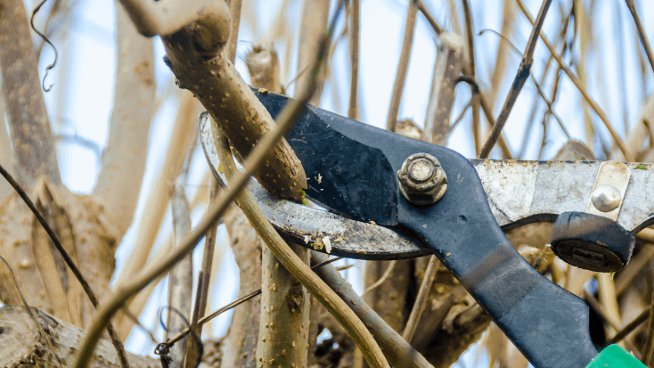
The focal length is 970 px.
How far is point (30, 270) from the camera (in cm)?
56.1
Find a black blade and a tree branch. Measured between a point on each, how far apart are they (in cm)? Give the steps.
Black blade: pixel (446, 230), depth: about 40.1 cm
Tree branch: pixel (20, 77), depth: about 60.4 cm
Gap across the image: about 26.4 cm
Depth gap = 60.4 - 40.1 = 20.3 cm
Distance = sqrt(gap across the image^2 + depth gap^2) = sqrt(26.4^2 + 20.3^2) = 33.3 cm
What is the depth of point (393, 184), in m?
0.403
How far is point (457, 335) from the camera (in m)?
0.507
